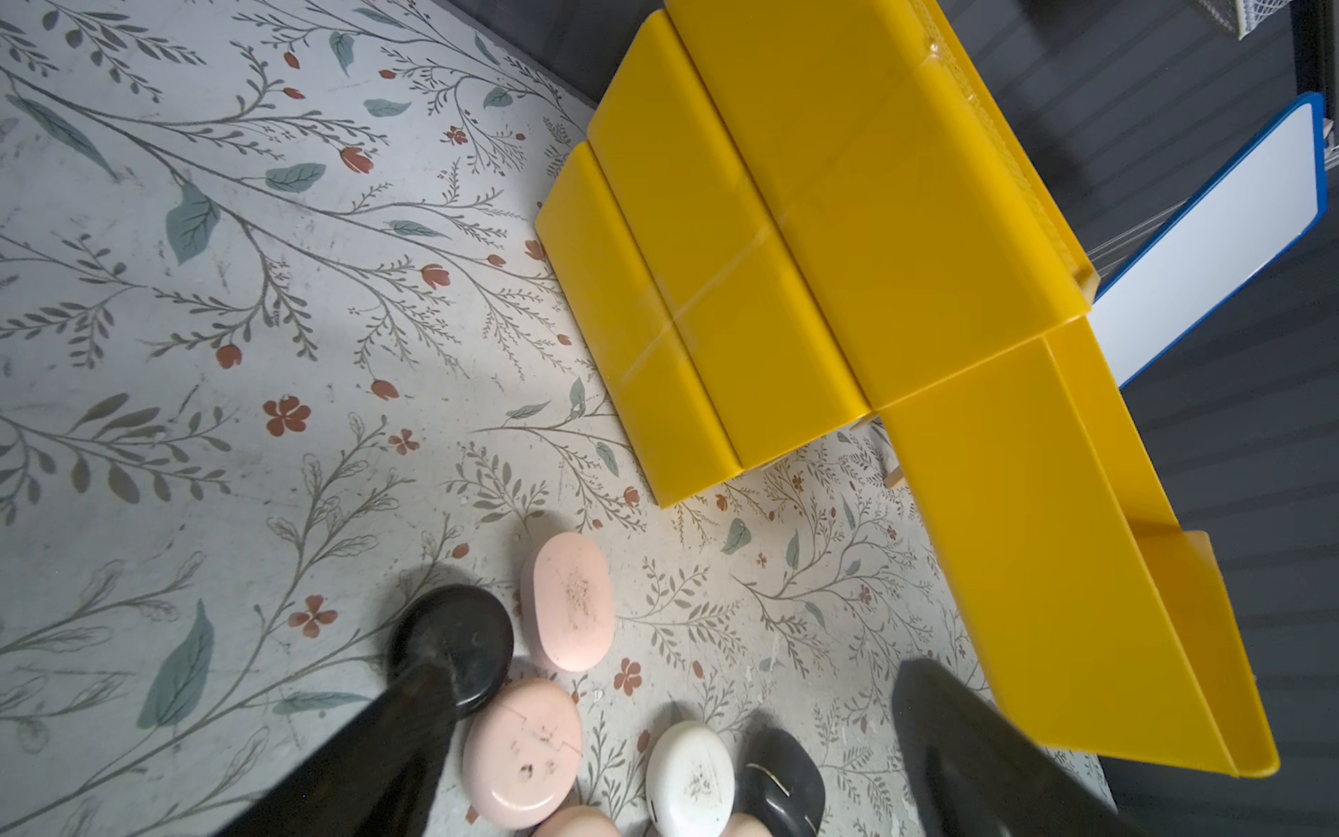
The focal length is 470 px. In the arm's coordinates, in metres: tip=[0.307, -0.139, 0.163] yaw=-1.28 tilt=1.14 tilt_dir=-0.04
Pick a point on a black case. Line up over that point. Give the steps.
Black case: pixel (465, 636)
Where the gripper would land: (474, 710)
Gap right in the image ~ -0.010 m
Gap up in the image ~ 0.024 m
Image right, in the arm's axes = (cos(yaw), sin(yaw)) = (cos(-1.28), sin(-1.28)) = (0.287, -0.958)
Image up, in the arm's axes = (-sin(yaw), cos(yaw)) = (0.958, 0.287)
Move = gap right * image right + gap up * image up = -0.010 * (0.287, -0.958) + 0.024 * (0.958, 0.287) = (0.020, 0.016) m
Target = tip + move = (0.307, -0.139) + (0.020, 0.016) = (0.327, -0.123) m
Length of the move = sqrt(0.020**2 + 0.016**2) = 0.026 m
Lined up to begin with (within 0.02 m)? 0.026 >= 0.02, so no
